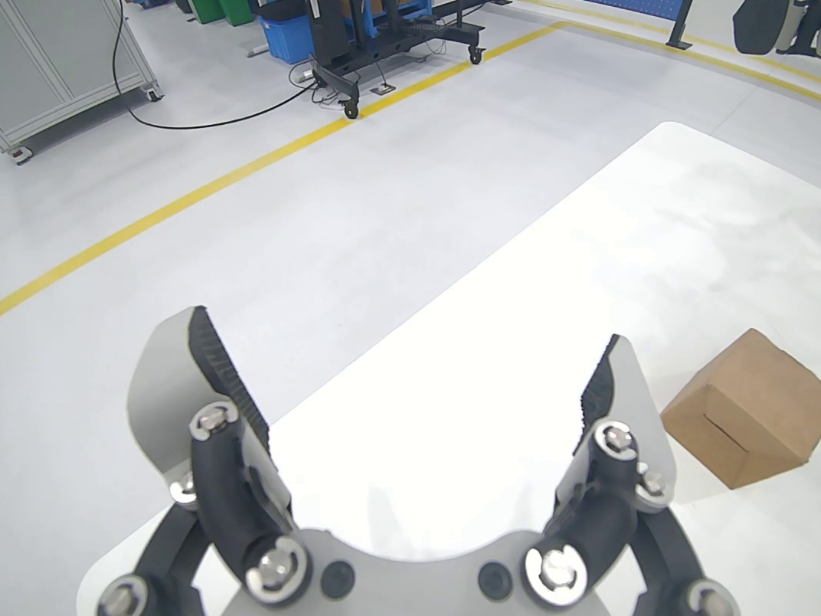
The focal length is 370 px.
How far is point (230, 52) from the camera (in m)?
2.708
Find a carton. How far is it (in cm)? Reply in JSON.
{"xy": [753, 410], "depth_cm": 25.2}
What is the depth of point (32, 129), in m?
2.029
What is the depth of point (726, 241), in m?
0.461
